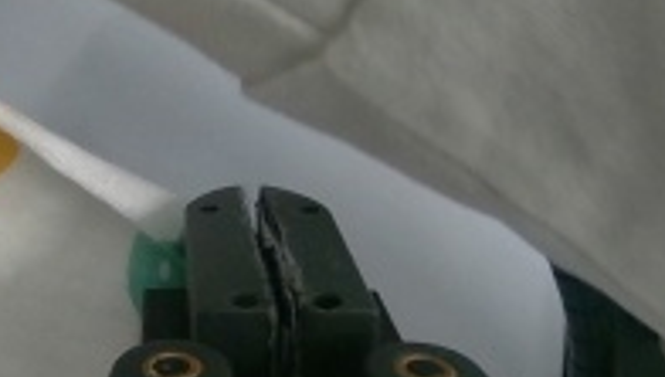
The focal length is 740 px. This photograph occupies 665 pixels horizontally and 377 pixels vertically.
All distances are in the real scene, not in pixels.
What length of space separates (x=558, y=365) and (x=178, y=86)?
15.1 cm

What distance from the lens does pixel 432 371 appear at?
7.7 centimetres

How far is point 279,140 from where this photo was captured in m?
0.210

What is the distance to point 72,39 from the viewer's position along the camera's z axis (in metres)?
0.174

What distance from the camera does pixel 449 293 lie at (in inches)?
9.14

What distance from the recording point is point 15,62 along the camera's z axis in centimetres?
15.9

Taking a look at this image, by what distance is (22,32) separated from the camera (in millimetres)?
164

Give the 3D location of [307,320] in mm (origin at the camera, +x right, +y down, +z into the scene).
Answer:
(-3, 15, 82)

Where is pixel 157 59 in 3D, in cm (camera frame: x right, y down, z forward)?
(-4.6, -3.4, 19.2)

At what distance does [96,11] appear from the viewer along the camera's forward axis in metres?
0.184

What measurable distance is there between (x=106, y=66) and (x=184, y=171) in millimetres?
33

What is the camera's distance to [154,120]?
7.12 inches

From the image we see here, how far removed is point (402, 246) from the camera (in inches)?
8.94

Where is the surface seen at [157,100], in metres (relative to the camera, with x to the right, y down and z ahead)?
(-0.045, -0.023, 0.185)
